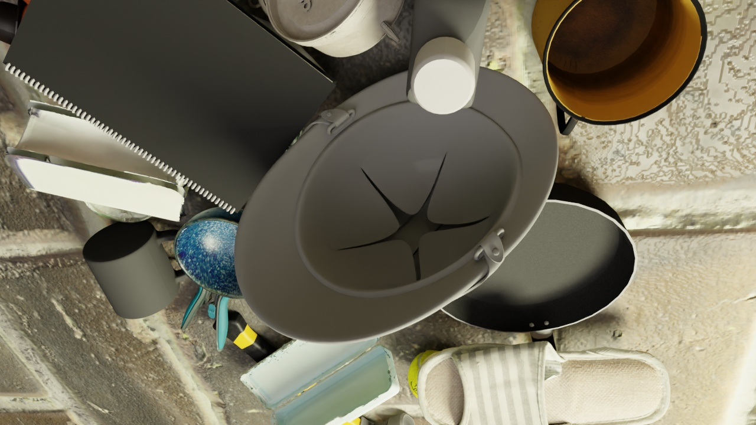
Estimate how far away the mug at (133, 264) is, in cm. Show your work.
Endpoints: (92, 273), (184, 274)
True span: about 10.6 cm
Span in the image = sqrt((184 - 92)^2 + (274 - 273)^2) = 92 px
Focal length: about 540 px
Depth = focal length * true span / span in the image = 540 * 10.6 / 92 = 62.2 cm
